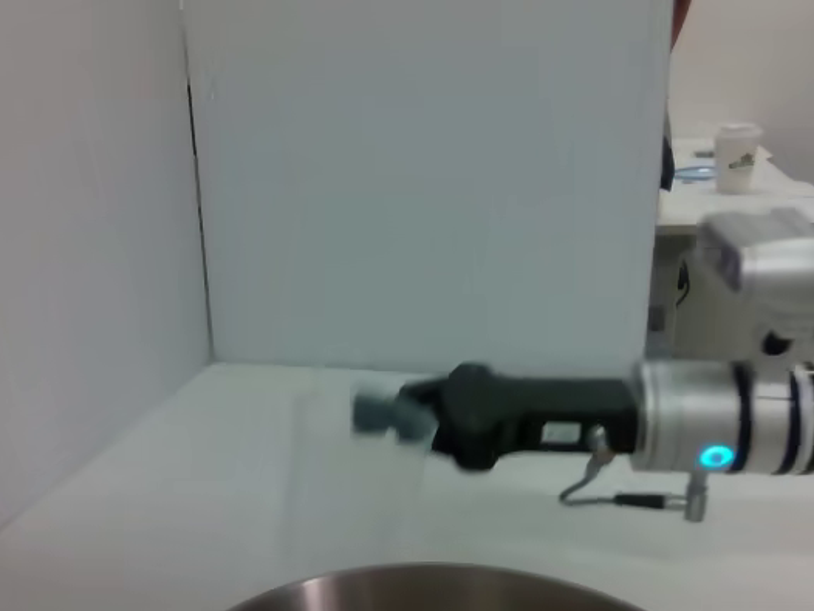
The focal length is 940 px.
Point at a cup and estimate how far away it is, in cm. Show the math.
Position in the image: (738, 139)
Edges: (738, 124), (738, 194)
Size in the image = 194 - 124 = 70 px
Actual size: about 12.6 cm
Depth = focal length * actual size / size in the image = 940 * 12.6 / 70 = 169.2 cm
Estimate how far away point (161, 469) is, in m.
0.701
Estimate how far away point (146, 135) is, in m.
0.774
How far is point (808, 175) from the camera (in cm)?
240.8
